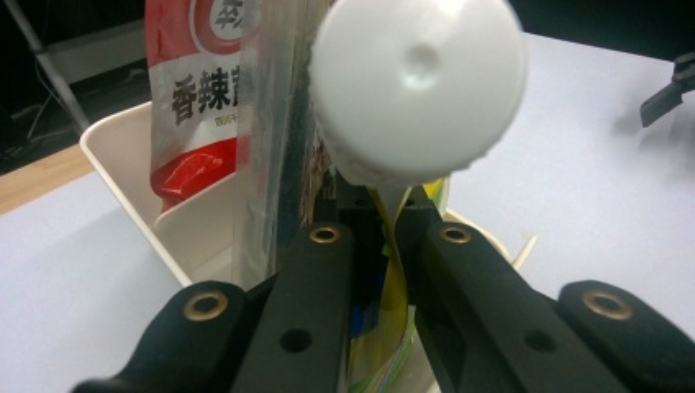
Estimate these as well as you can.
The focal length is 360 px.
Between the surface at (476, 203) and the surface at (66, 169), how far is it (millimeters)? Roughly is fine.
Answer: ~404 millimetres
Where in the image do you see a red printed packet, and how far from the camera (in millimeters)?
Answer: (192, 107), 213 millimetres
